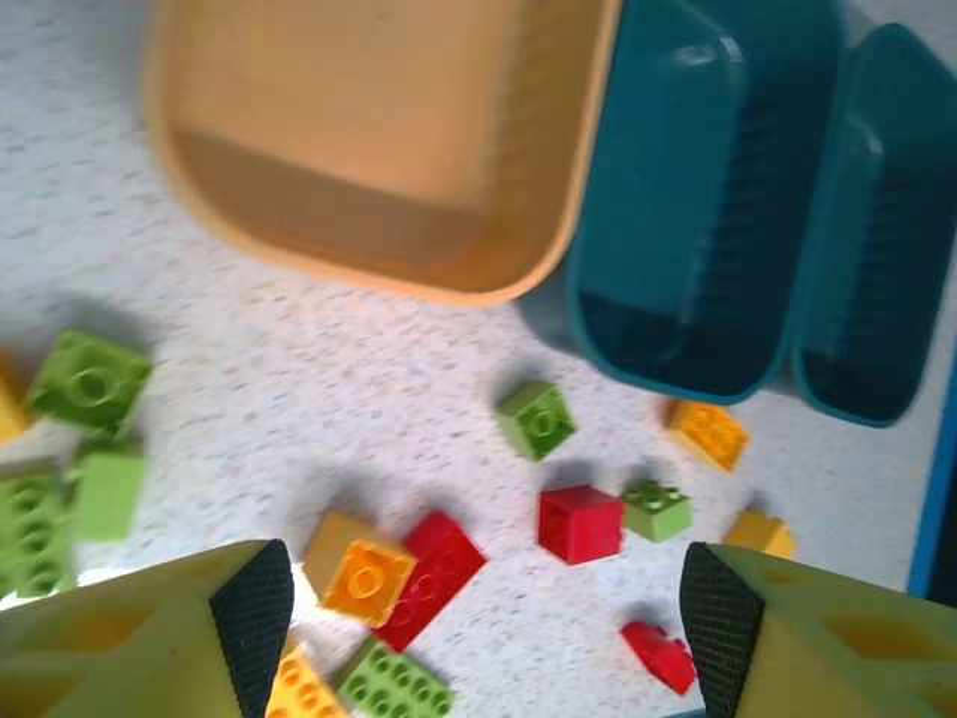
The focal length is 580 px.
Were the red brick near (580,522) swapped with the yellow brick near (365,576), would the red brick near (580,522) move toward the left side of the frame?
yes
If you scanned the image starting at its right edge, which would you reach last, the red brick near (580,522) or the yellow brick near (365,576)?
the yellow brick
